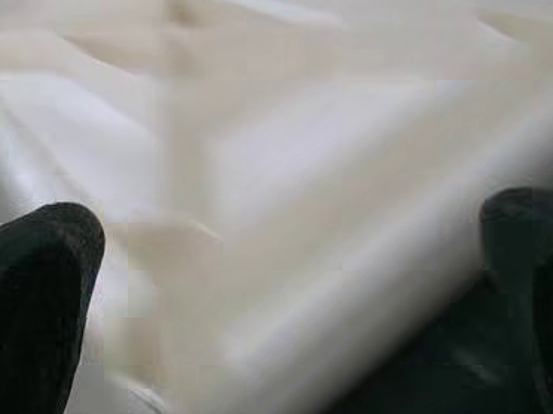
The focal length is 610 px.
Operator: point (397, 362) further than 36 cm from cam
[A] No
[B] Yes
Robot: [A]
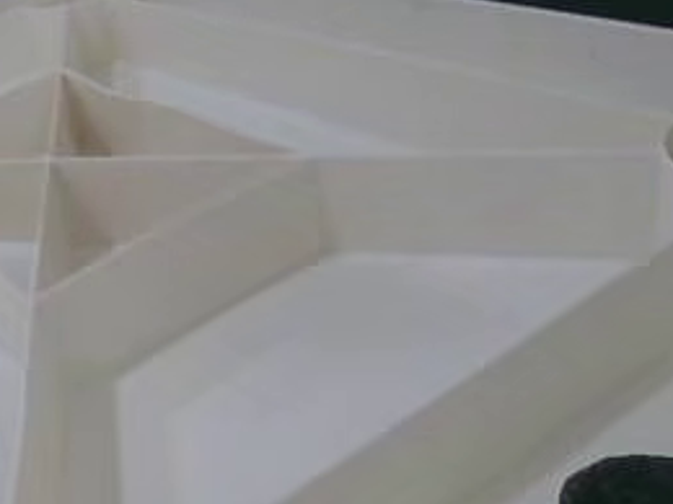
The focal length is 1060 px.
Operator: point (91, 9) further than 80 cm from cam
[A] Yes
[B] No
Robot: [B]
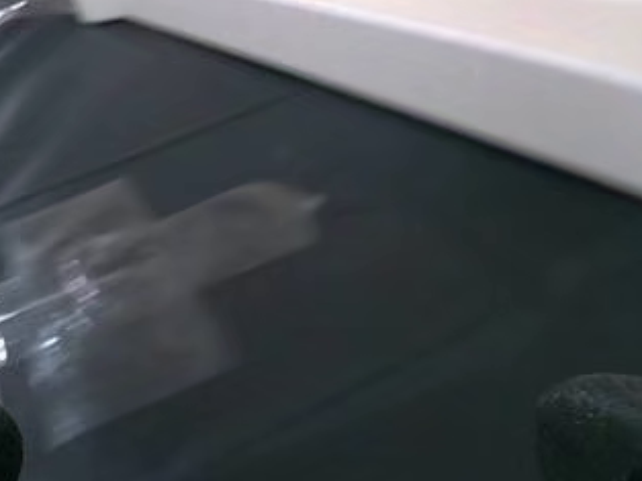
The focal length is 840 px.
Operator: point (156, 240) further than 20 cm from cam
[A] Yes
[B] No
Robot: [A]
